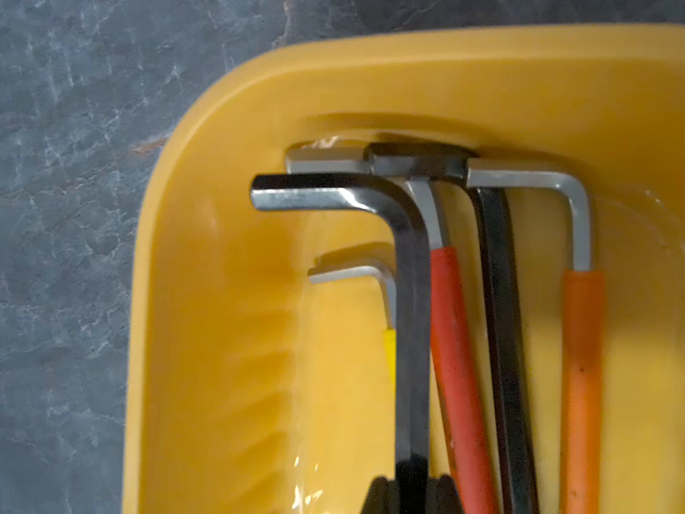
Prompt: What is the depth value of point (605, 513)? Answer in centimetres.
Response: Around 11.8 centimetres.

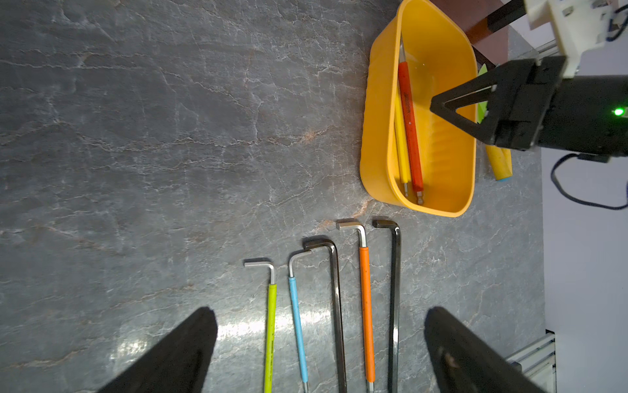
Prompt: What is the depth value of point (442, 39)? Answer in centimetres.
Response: Around 31.4 centimetres.

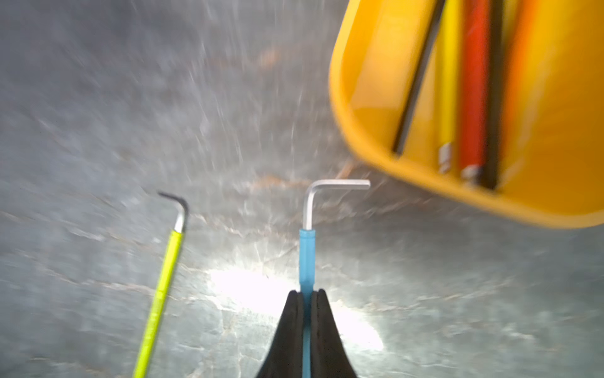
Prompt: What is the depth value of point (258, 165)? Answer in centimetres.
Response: Around 17.5 centimetres.

